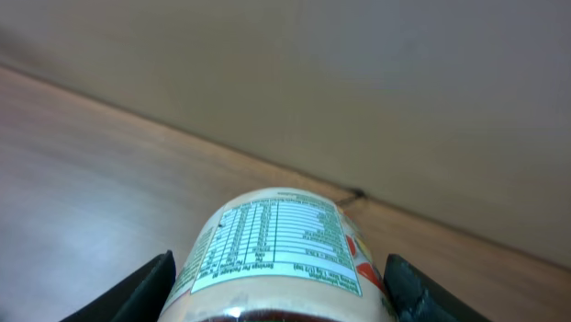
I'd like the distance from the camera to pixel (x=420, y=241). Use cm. 35cm
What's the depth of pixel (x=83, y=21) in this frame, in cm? 31cm
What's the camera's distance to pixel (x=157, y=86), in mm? 354mm
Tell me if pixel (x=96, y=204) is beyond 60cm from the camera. nope
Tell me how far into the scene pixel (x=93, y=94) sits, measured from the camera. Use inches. 17in
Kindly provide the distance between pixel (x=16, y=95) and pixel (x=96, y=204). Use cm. 24cm
